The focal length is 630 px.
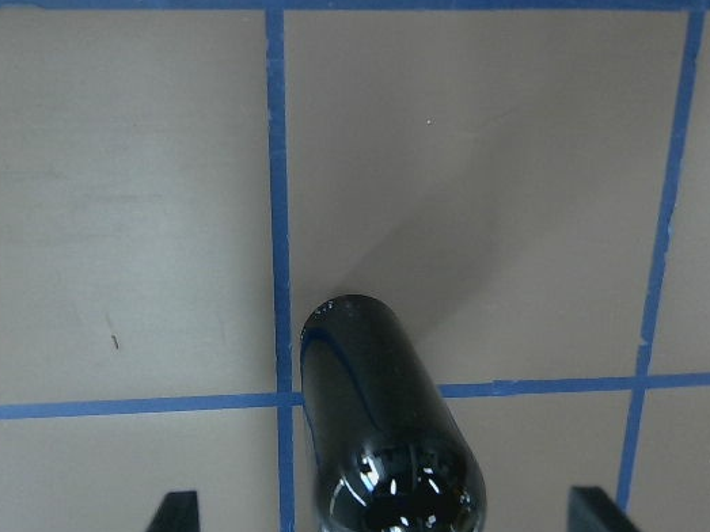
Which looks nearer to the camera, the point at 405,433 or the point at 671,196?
the point at 405,433

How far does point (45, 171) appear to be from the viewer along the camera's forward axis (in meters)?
0.350

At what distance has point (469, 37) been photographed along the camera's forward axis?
357 mm

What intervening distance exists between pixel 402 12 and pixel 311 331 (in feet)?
0.612

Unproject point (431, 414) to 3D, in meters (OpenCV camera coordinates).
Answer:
(0.031, 0.061, 0.257)

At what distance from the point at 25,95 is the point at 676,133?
0.377m

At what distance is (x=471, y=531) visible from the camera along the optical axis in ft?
0.750

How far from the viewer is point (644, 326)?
0.420 meters

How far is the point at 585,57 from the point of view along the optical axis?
1.207 feet

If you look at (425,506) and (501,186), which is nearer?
(425,506)

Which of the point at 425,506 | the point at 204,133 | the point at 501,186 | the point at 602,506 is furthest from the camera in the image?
the point at 501,186

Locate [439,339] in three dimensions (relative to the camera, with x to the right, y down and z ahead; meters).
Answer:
(0.054, 0.048, 0.406)

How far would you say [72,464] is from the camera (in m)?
0.401

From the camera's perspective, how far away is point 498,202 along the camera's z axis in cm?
38.6

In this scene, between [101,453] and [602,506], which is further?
[101,453]

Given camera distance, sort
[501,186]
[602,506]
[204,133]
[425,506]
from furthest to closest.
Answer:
1. [501,186]
2. [204,133]
3. [425,506]
4. [602,506]

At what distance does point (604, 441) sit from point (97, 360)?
0.345 meters

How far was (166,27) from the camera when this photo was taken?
33.7 cm

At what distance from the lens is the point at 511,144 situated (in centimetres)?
37.7

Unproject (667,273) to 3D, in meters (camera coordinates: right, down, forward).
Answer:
(0.201, 0.005, 0.411)

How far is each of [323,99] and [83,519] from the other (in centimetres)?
31.6

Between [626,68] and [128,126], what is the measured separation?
0.288 metres

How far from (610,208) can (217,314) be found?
0.824 ft
